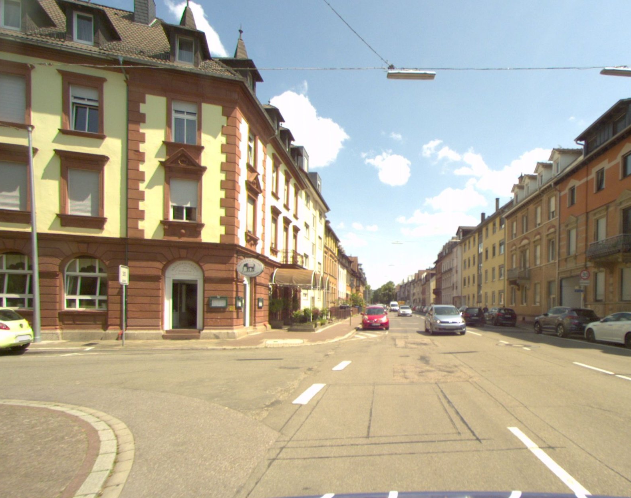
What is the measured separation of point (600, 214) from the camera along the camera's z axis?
19.5 metres

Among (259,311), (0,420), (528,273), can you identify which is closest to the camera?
(0,420)

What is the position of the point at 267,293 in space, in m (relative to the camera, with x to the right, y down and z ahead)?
(-2.56, 2.63, 21.90)

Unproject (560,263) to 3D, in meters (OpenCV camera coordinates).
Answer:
(17.76, 0.79, 23.49)

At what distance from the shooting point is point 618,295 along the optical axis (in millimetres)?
17024

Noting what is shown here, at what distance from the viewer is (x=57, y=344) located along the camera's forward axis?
1637 cm

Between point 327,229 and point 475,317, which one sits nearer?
point 475,317

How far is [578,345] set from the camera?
12.5 m

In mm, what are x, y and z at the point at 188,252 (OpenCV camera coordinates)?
(-5330, 315, 17905)

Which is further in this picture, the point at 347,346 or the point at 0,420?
the point at 347,346

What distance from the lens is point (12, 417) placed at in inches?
255

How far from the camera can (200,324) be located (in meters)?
17.3

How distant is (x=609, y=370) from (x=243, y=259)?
50.5 ft

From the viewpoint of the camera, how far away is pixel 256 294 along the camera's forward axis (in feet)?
65.7

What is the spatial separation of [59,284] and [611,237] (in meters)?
25.3

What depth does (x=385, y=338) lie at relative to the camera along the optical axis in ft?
56.6

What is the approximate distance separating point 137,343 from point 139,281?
8.45 feet

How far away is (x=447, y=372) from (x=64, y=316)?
15.6 m

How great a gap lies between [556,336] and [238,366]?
53.2ft

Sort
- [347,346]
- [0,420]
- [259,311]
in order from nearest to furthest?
[0,420]
[347,346]
[259,311]

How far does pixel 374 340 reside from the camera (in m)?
16.7

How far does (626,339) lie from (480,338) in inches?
230

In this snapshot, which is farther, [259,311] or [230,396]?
[259,311]
